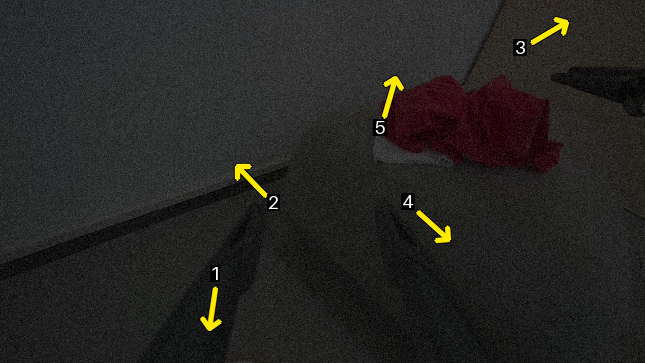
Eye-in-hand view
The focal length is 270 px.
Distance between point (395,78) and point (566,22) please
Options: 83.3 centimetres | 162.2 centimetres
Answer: 83.3 centimetres
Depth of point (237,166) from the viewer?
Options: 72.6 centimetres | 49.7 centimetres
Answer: 72.6 centimetres
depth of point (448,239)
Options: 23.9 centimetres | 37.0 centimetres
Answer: 37.0 centimetres
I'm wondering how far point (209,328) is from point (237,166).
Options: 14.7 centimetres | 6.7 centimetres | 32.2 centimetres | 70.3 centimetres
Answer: 70.3 centimetres
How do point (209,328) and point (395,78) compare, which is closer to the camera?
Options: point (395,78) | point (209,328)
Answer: point (209,328)
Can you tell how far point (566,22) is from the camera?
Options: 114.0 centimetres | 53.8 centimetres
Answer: 114.0 centimetres
